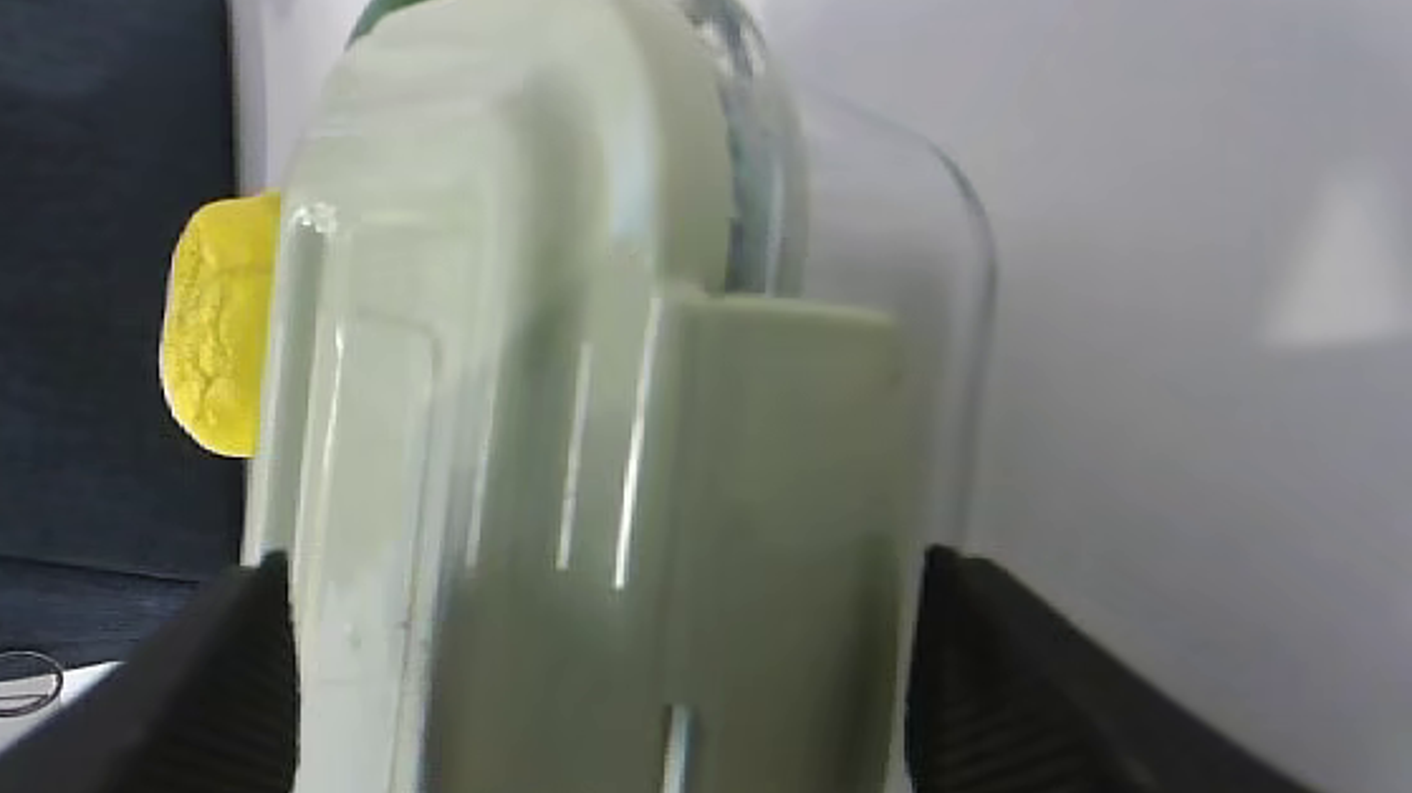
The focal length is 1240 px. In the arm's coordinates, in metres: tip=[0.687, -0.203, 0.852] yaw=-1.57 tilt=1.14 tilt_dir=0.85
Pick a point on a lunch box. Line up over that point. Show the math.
Lunch box: pixel (604, 498)
Going straight down, the gripper lands at: (597, 633)
Offset right in the image ≈ 0.013 m
Offset up in the image ≈ 0.011 m
Image right, in the arm's axes = (cos(yaw), sin(yaw)) = (cos(-1.57), sin(-1.57)) = (0.001, -1.000)
Image up, in the arm's axes = (-sin(yaw), cos(yaw)) = (1.000, 0.001)
Move = offset right × image right + offset up × image up = 0.013 × (0.001, -1.000) + 0.011 × (1.000, 0.001) = (0.011, -0.013) m
Target = tip + move = (0.687, -0.203) + (0.011, -0.013) = (0.698, -0.216) m
Length of the move = √(0.011² + (-0.013)²) = 0.017 m
Lined up already (within 0.02 m)? 0.017 < 0.02, so yes
